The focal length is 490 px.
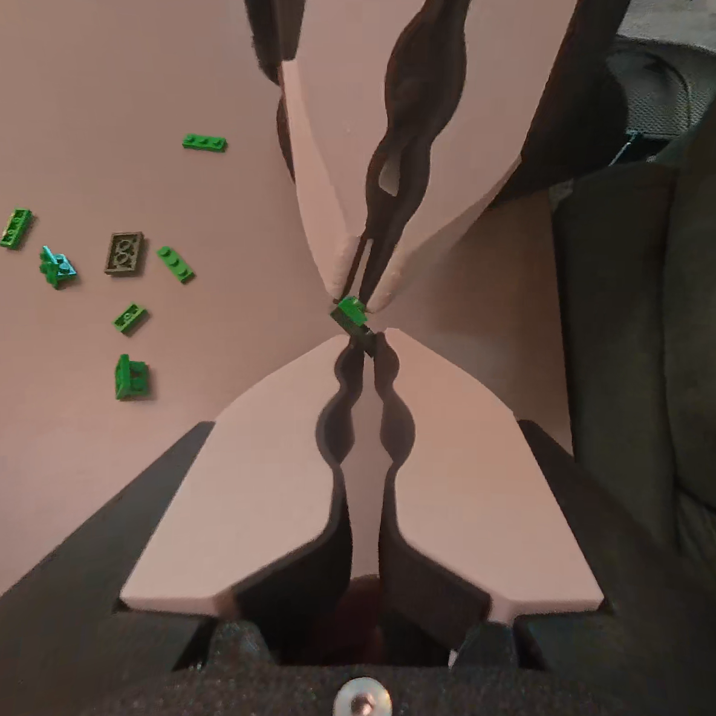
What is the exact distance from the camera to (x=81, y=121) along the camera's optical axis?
30.4cm

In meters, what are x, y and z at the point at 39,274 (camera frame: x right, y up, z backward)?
(-0.166, 0.043, -0.260)

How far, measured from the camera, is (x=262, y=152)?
0.284 m

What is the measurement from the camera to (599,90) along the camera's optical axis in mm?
257

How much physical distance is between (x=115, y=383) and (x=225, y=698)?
0.676ft

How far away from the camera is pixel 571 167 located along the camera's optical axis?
0.829 feet

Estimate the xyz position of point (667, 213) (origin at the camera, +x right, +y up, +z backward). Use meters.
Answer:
(0.129, 0.060, -0.201)

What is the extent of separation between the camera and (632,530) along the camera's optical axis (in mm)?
72

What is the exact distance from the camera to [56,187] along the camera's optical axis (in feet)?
0.932

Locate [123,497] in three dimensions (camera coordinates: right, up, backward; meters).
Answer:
(-0.037, -0.022, -0.077)

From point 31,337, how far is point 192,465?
0.692ft

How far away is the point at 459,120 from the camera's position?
11.9 centimetres

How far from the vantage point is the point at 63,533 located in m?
0.205

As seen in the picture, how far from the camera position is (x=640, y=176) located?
0.212 meters
